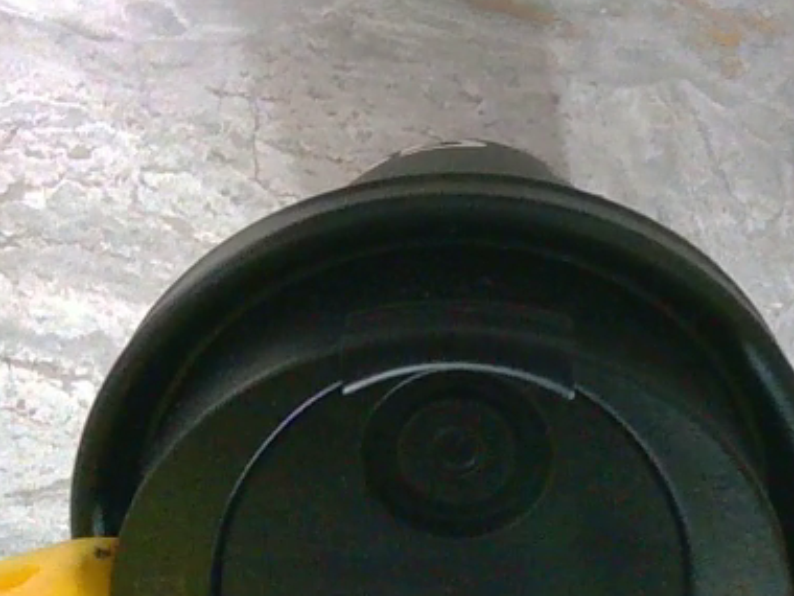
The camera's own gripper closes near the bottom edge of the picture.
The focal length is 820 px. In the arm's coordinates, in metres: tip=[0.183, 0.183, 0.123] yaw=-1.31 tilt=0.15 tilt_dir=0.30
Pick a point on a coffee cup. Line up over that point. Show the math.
Coffee cup: at (458, 390)
Going straight down, the gripper lands at: (490, 573)
Gap right in the picture ≈ -0.003 m
Gap up in the picture ≈ 0.027 m
Picture right, in the arm's axes = (cos(yaw), sin(yaw)) = (cos(-1.31), sin(-1.31)) = (0.258, -0.966)
Picture up, in the arm's axes = (-sin(yaw), cos(yaw)) = (0.966, 0.258)
Move = gap right · picture right + gap up · picture up = -0.003 · (0.258, -0.966) + 0.027 · (0.966, 0.258) = (0.025, 0.010) m
Goal = tip + move = (0.183, 0.183) + (0.025, 0.010) = (0.208, 0.193) m
Length of the move = √(0.025² + 0.010²) = 0.027 m
Lined up already (within 0.02 m)? 0.027 ≥ 0.02, so no
